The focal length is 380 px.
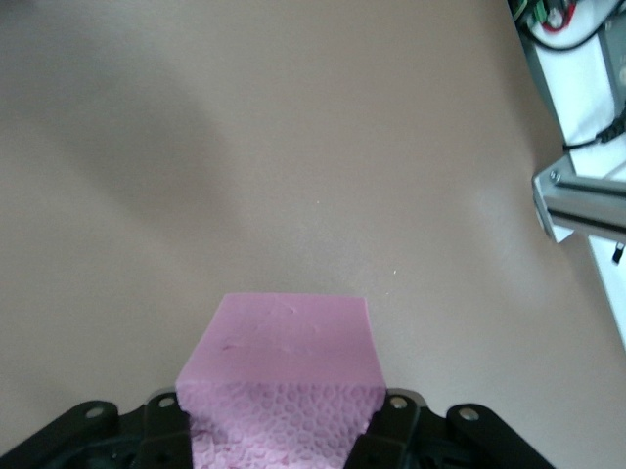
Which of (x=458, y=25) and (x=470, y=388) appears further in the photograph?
(x=470, y=388)

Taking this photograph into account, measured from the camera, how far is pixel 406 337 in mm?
379

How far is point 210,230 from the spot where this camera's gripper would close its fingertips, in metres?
0.172

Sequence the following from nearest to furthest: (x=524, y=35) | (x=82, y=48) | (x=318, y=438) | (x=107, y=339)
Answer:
(x=318, y=438) < (x=82, y=48) < (x=107, y=339) < (x=524, y=35)

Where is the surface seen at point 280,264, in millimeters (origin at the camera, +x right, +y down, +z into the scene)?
(-31, 22, 326)

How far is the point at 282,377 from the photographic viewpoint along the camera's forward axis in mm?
107

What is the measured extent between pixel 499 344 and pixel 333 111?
30.8 centimetres

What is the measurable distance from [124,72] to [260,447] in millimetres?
260

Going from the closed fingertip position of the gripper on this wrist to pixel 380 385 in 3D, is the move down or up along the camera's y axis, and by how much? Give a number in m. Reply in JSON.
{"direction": "up", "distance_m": 0.020}

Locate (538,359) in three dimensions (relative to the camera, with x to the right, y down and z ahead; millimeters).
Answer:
(257, 140, 435)

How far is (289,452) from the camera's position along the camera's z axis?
0.111 m

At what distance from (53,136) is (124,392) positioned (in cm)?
21.3

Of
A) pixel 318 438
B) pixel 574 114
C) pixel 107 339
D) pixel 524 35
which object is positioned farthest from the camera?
pixel 574 114

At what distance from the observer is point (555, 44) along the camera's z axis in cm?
34.6

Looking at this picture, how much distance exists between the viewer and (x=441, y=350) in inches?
15.54

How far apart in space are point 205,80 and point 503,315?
1.201 feet

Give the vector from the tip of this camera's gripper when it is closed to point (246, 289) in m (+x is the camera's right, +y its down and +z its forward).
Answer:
(-0.049, -0.018, 0.160)

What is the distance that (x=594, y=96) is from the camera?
36.7 cm

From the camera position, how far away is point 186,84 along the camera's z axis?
272mm

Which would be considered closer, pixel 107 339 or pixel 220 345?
pixel 220 345

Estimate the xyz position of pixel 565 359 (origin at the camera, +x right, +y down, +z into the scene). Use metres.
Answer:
(0.297, 0.143, 0.446)

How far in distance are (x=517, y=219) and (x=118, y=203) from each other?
360 millimetres

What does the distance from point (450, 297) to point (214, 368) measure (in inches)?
12.49

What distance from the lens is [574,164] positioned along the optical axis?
37.8cm

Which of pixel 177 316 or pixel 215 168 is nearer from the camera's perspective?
pixel 215 168

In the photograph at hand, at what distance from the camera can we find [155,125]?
10.79 inches

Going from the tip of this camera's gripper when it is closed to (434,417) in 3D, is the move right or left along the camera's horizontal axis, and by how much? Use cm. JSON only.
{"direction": "right", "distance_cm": 4.7}
